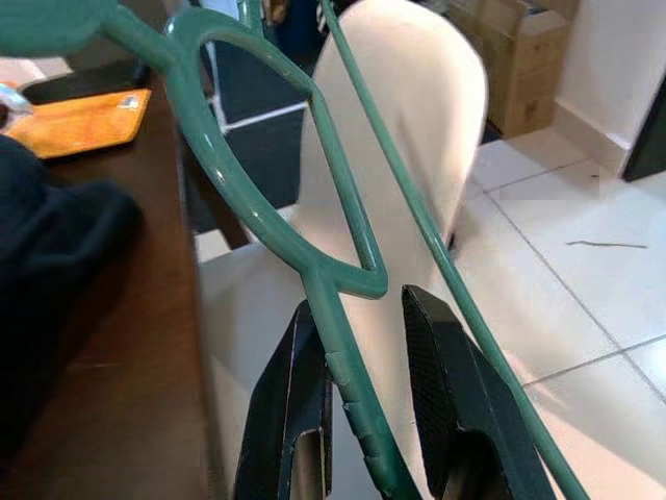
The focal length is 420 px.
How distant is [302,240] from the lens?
8.5 centimetres

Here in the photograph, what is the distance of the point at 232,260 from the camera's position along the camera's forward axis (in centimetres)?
70.1

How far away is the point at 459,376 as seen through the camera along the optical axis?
0.073m

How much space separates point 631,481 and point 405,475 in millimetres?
954

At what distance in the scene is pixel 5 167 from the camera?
26.7 cm

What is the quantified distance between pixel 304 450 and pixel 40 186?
0.288 metres

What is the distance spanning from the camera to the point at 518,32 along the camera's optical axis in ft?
3.812

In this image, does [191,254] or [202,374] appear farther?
[191,254]

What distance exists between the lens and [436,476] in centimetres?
7.3

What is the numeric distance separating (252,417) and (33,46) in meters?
0.067

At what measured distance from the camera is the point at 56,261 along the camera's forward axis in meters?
0.244

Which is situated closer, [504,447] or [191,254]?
[504,447]

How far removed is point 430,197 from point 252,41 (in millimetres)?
190

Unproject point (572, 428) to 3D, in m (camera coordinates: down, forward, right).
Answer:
(0.367, 0.838, 0.479)

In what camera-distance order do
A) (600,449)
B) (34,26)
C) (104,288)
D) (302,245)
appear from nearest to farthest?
(34,26) → (302,245) → (104,288) → (600,449)

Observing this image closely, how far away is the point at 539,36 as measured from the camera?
46.38 inches

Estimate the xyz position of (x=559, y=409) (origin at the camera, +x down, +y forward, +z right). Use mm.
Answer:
(340, 865, 466)
